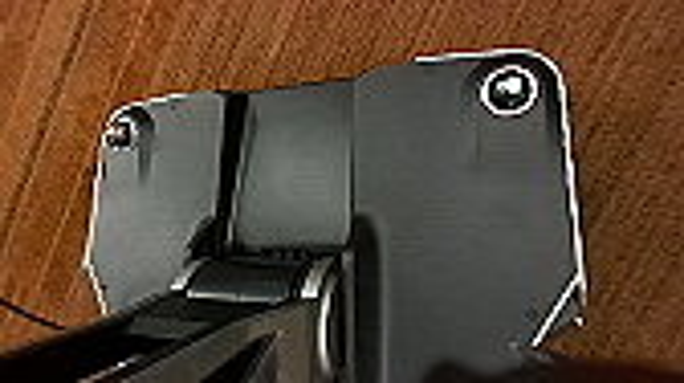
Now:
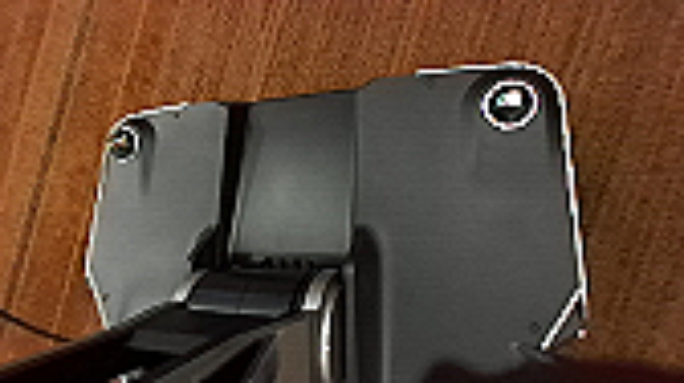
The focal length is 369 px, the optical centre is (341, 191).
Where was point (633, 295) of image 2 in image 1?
[624, 289]
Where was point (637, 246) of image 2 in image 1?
[637, 242]
